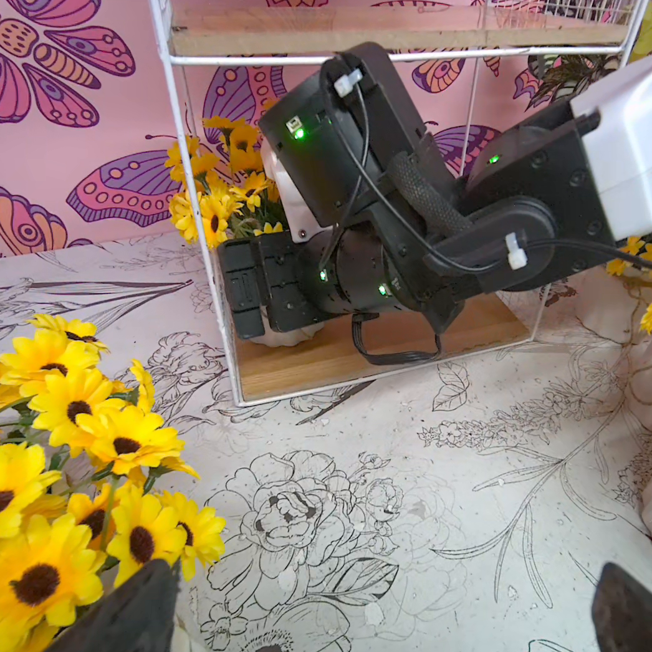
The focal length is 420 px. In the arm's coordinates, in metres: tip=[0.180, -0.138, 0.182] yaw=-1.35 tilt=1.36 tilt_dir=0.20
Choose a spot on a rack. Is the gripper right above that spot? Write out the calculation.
Rack: at (190, 32)
Where the gripper would land: below the picture
Error right in the picture ≈ -0.104 m
Error up in the picture ≈ 0.219 m
Picture right, in the arm's axes = (cos(yaw), sin(yaw)) = (cos(-1.35), sin(-1.35)) = (0.219, -0.976)
Picture up, in the arm's axes = (-sin(yaw), cos(yaw)) = (0.976, 0.219)
Move = error right · picture right + error up · picture up = -0.104 · (0.219, -0.976) + 0.219 · (0.976, 0.219) = (0.191, 0.149) m
Target = tip + move = (0.180, -0.138) + (0.191, 0.149) = (0.371, 0.011) m
Distance to move = √(0.191² + 0.149²) = 0.242 m
Lined up (within 0.02 m)? 0.242 ≥ 0.02, so no
